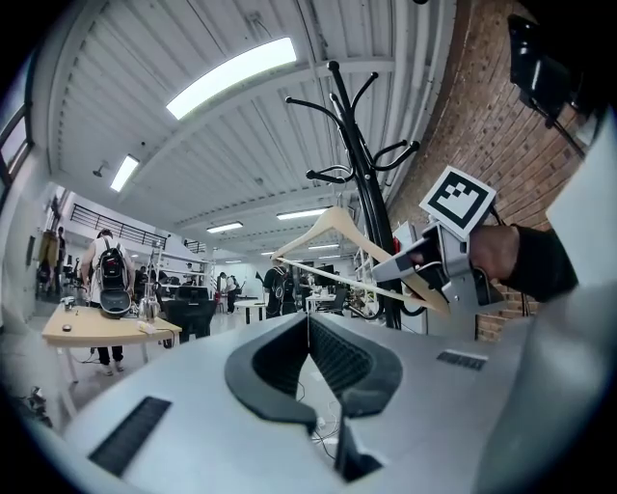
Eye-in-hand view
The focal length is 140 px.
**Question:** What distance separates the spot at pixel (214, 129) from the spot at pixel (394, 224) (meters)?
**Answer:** Approximately 3.28 m

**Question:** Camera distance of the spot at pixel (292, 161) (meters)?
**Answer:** Approximately 2.08 m

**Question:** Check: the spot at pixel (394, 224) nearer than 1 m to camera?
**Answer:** No

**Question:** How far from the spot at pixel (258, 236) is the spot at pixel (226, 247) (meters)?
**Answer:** Approximately 1.04 m

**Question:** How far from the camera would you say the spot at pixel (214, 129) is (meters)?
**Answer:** Approximately 1.33 m

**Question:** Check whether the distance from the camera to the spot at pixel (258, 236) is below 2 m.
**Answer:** No

